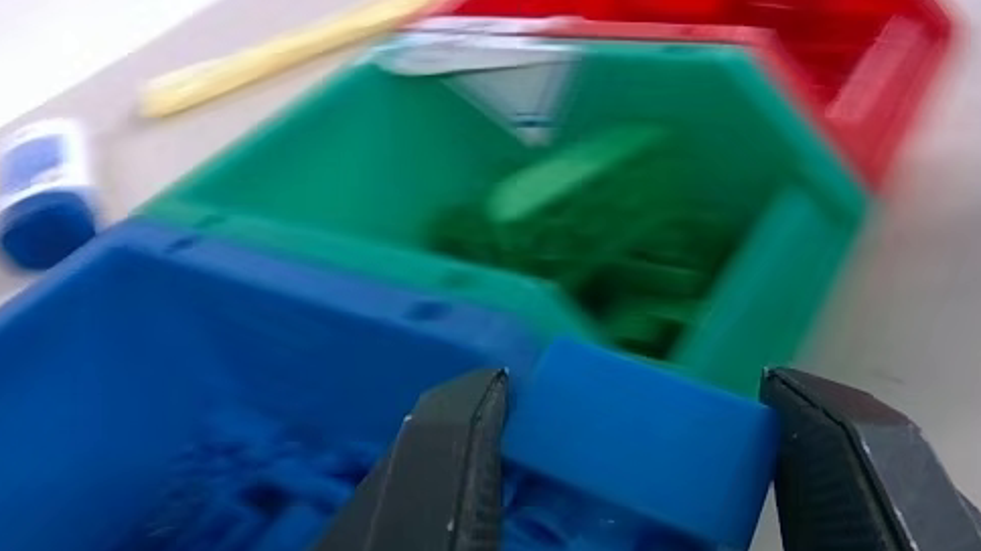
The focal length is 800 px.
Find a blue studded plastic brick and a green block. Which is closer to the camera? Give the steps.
Blue studded plastic brick: pixel (116, 537), depth ≈ 22.1 cm
Green block: pixel (637, 211), depth ≈ 25.4 cm
Depths: 22.1 < 25.4
Closer to the camera: blue studded plastic brick
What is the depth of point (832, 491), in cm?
7.6
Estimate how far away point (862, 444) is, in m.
0.073
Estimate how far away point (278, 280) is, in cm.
19.1
